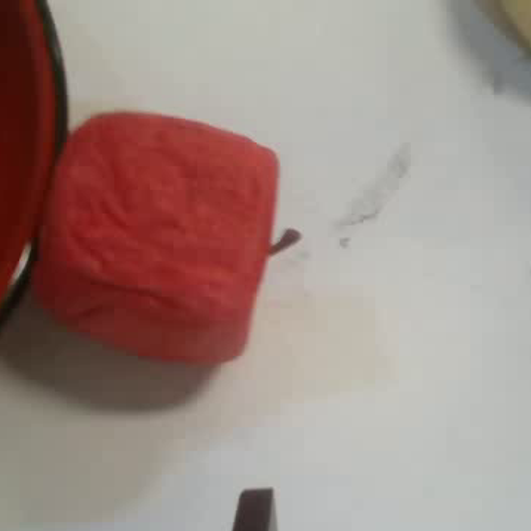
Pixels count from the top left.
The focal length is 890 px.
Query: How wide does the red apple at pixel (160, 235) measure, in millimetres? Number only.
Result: 59
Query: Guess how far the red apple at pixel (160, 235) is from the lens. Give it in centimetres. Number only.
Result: 23.2
